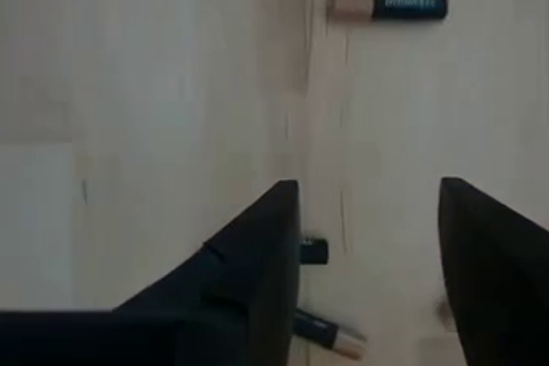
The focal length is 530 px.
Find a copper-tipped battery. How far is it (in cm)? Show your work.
Pixel: (358, 4)
Opposite edges: (328, 3), (447, 3)
Size in the image = 447 - 328 = 119 px
Physical size ≈ 4.8 cm
Distance from the camera = focal length × physical size / size in the image = 530 × 4.8 / 119 = 21.4 cm
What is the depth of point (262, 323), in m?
0.068
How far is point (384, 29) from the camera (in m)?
0.222
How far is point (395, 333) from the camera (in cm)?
21.6
